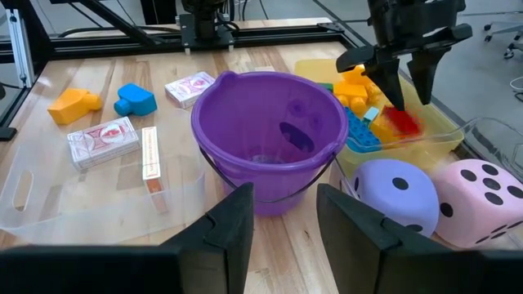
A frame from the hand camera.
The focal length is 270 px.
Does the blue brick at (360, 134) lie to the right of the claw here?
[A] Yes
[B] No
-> A
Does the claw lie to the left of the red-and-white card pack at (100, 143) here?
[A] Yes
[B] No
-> B
